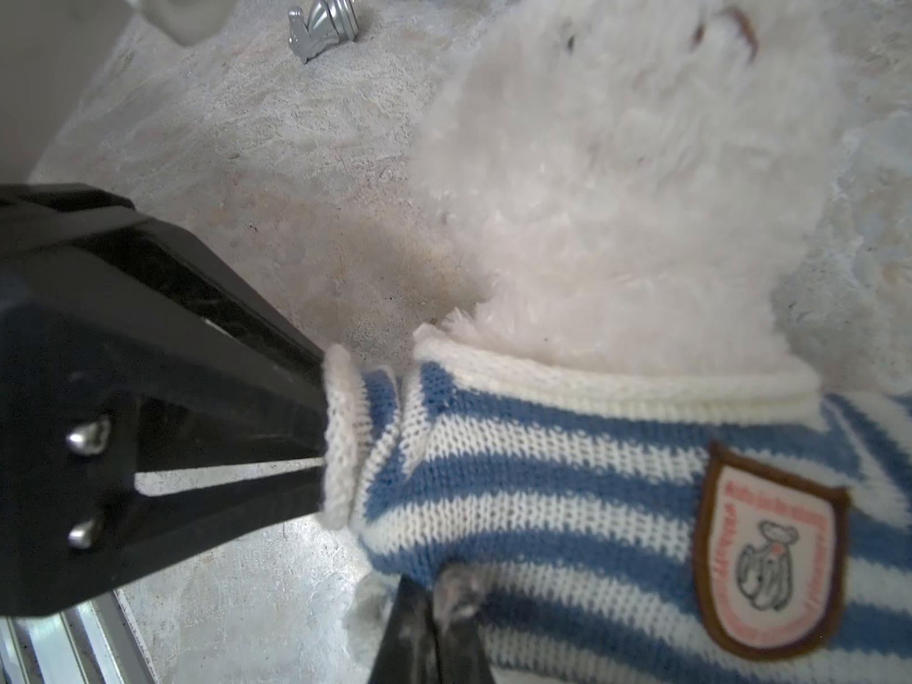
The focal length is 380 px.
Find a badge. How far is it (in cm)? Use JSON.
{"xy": [769, 545], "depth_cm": 7.5}
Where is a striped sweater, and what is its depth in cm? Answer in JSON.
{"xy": [526, 468], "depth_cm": 8.3}
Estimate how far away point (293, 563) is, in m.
0.185
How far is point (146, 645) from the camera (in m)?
0.193
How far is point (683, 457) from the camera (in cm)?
7.8
